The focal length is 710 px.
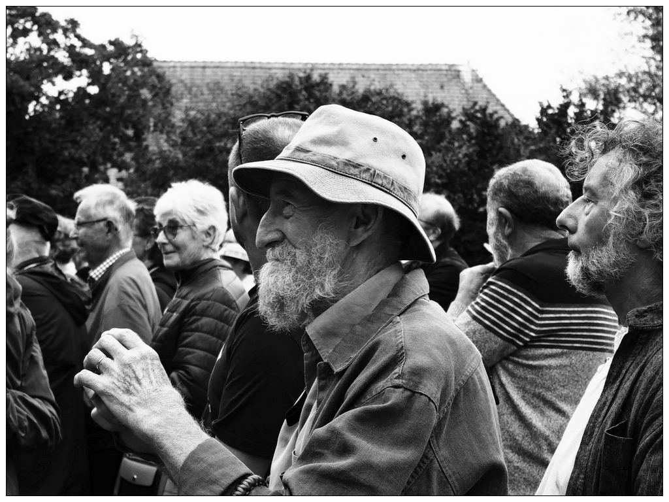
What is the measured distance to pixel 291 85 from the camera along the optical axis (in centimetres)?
1174

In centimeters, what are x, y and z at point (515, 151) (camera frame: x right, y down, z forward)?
(234, -128, 916)

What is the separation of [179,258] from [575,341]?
2370 mm

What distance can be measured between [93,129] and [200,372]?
422 inches

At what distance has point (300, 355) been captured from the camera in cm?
231

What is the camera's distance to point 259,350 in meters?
2.33

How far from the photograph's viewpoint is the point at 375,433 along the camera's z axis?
5.00 ft

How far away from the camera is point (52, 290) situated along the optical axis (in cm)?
430

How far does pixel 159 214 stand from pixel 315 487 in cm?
345

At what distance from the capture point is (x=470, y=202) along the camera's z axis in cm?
945

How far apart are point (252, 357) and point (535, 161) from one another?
2.11 metres

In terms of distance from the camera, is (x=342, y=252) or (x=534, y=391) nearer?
(x=342, y=252)

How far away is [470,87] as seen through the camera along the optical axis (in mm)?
24703

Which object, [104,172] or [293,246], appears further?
[104,172]

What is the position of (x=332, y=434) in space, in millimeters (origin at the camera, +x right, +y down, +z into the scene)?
(-5, 400, 1552)

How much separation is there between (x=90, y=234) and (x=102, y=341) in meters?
3.58

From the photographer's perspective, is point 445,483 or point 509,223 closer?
point 445,483

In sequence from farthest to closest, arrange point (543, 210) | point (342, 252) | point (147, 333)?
1. point (147, 333)
2. point (543, 210)
3. point (342, 252)

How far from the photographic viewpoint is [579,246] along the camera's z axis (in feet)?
6.81

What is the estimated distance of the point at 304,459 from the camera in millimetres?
1571

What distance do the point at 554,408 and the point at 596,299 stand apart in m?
0.52

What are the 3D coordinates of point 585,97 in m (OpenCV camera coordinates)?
(2.50, -1.53, 7.07)

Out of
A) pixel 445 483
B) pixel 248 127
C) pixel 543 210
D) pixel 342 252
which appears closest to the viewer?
pixel 445 483
